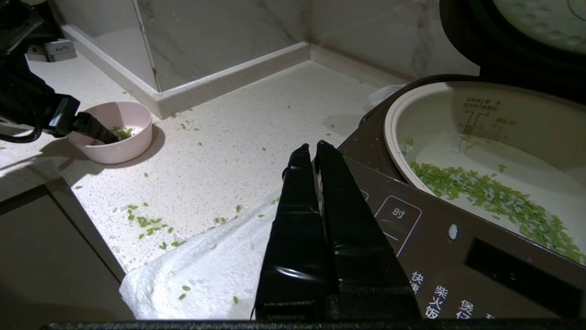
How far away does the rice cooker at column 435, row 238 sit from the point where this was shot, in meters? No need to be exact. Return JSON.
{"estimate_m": 0.14}
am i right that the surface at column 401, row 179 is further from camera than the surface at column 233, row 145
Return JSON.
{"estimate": false}
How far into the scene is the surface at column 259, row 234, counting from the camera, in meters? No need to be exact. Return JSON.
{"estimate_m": 0.36}
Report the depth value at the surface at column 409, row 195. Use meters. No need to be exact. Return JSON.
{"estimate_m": 0.16}
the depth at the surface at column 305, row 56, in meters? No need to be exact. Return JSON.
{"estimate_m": 0.73}
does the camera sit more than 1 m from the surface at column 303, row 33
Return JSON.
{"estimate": false}
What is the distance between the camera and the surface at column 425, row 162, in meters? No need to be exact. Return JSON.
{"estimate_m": 0.35}
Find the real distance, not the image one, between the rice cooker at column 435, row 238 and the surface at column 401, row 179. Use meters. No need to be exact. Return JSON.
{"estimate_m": 0.09}
